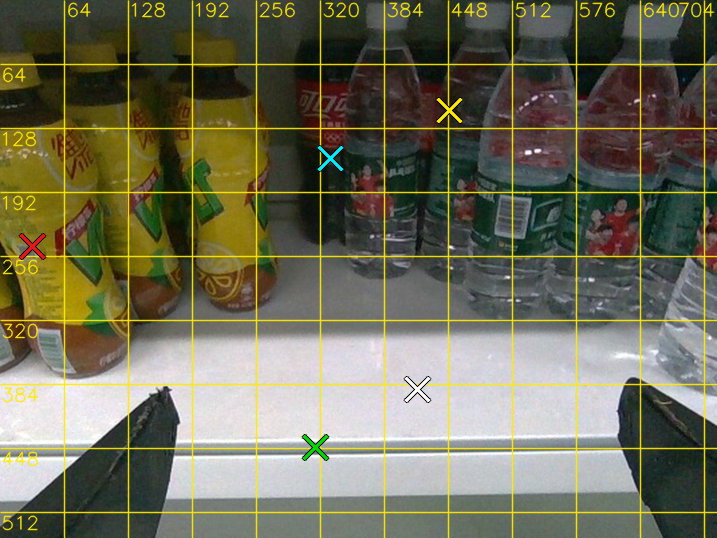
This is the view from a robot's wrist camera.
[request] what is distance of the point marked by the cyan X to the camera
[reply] 49.2 centimeters
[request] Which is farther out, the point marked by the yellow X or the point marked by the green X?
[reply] the point marked by the yellow X
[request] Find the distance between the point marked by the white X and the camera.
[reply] 36.0 centimeters
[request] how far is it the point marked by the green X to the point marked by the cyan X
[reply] 26.9 centimeters
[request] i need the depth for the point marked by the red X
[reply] 30.8 centimeters
